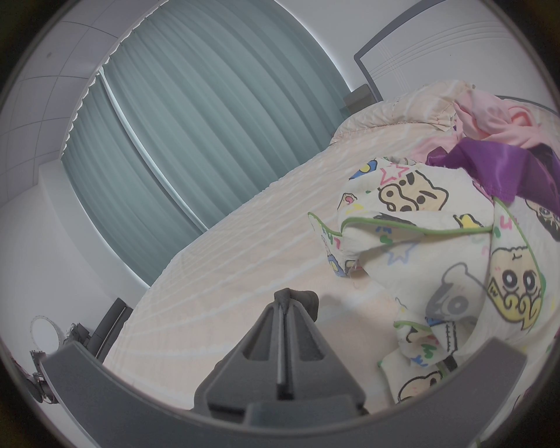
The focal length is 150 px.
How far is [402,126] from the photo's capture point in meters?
0.346

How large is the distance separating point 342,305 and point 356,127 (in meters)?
0.797

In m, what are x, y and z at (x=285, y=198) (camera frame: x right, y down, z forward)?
(0.023, -0.089, 0.514)

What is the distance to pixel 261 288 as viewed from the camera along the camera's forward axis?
224 mm

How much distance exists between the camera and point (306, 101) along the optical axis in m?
1.007

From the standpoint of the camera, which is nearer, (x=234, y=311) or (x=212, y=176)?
(x=234, y=311)

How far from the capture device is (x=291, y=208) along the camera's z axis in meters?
0.408

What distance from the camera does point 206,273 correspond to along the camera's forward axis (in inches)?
15.90

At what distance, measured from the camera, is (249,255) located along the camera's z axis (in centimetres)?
34.0

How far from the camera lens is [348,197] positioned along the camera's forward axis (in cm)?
14.8

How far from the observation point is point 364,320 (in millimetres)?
106

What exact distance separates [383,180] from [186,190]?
1.499 meters

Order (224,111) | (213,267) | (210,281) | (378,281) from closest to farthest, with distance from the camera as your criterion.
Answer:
(378,281), (210,281), (213,267), (224,111)

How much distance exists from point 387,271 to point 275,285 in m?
0.155

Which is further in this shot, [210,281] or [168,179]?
[168,179]

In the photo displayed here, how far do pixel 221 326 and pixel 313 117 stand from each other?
1.404 meters

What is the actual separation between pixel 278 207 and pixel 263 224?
0.079 metres

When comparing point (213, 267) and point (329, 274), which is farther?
point (213, 267)

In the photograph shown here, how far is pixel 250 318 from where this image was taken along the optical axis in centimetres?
18.3

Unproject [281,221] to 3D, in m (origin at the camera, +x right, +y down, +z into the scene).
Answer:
(0.004, -0.007, 0.385)

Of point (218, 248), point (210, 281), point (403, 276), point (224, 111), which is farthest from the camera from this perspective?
point (224, 111)

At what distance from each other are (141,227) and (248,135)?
5.134ft

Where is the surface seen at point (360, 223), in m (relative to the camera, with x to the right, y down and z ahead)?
(0.052, 0.000, 0.090)
